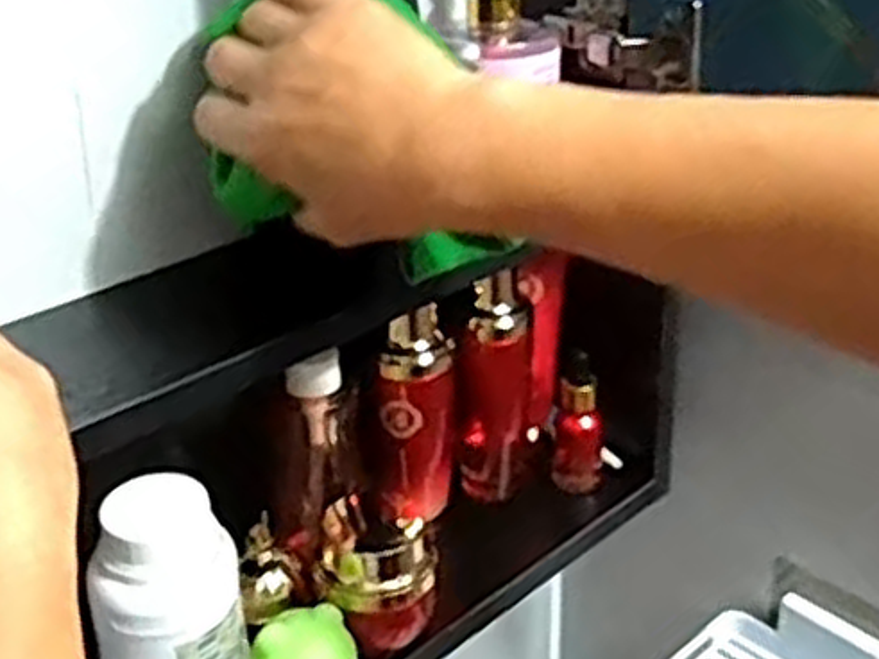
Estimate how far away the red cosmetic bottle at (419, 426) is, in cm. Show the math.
Endpoints: (425, 304), (425, 523)
Physical span ≈ 11.6 cm
Span in the image = 523 - 304 = 219 px
Focal length ≈ 1150 px
Depth = focal length · physical span / span in the image = 1150 · 11.6 / 219 = 60.9 cm
